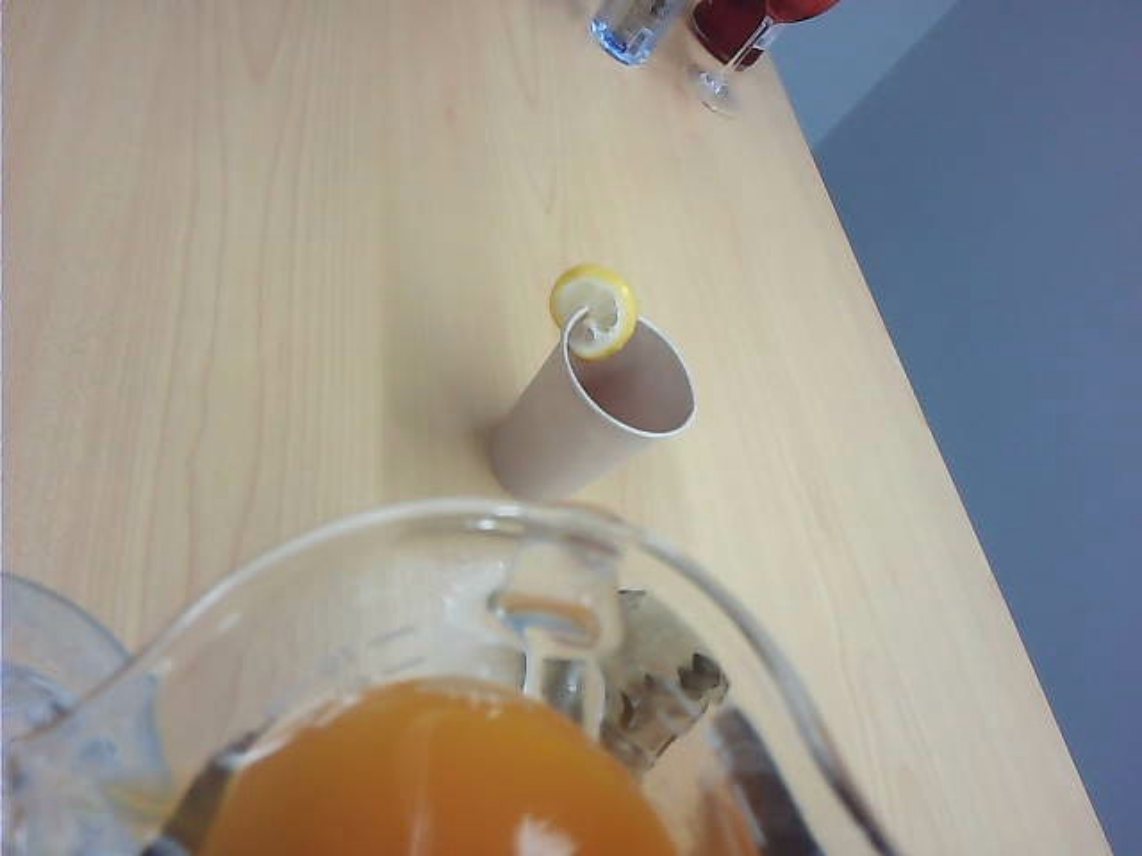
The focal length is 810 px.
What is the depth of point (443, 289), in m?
0.470
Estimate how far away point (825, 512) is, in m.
0.565
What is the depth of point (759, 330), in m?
0.645
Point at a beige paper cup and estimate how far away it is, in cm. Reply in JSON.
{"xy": [584, 414], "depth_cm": 35.2}
